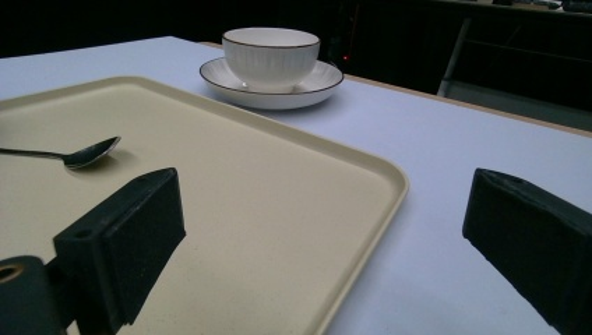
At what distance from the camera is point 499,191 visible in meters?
0.08

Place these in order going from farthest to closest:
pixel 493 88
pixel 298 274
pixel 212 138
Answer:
pixel 493 88 → pixel 212 138 → pixel 298 274

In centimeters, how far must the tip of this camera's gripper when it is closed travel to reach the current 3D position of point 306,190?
11.3

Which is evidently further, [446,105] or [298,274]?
[446,105]

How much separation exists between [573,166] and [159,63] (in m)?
0.55

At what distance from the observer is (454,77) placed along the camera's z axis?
158.9cm

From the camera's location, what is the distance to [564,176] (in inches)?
10.59

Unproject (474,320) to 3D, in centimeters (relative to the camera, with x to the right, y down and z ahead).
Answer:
(8.9, 7.6, 15.0)

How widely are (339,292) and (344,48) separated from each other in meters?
1.78

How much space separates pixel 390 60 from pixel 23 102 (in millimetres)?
1647

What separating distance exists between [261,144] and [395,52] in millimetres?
1576

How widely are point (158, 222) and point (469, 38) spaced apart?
177.3cm

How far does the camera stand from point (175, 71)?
459 millimetres

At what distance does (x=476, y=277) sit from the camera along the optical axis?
0.562 ft

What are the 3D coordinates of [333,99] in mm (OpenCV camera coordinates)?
(48, -86, 386)

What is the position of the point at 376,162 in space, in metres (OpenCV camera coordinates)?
(0.065, -0.004, 0.244)

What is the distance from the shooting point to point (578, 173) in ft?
0.90

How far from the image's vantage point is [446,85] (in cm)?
159.6

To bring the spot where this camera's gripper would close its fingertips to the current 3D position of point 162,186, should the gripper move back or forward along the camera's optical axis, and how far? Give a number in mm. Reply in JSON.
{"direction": "back", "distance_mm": 35}

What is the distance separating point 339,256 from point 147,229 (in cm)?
12.7

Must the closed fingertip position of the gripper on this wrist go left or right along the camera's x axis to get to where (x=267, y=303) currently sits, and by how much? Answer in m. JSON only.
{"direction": "left", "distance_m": 0.023}

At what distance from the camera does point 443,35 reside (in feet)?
4.85

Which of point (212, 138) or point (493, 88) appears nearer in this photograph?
point (212, 138)

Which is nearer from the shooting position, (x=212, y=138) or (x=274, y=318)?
(x=274, y=318)

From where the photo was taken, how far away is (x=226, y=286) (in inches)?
6.11

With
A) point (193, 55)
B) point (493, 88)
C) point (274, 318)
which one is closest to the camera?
point (274, 318)

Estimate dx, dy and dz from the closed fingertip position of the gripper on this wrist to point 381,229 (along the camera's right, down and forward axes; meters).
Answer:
(0.042, 0.030, 0.067)
